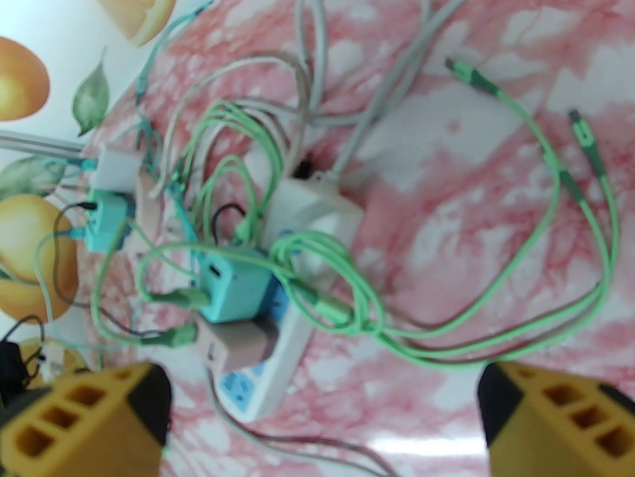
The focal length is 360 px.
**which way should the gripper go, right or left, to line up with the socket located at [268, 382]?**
left

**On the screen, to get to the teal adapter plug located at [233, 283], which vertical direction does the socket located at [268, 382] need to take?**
up

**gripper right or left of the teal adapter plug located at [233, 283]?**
right

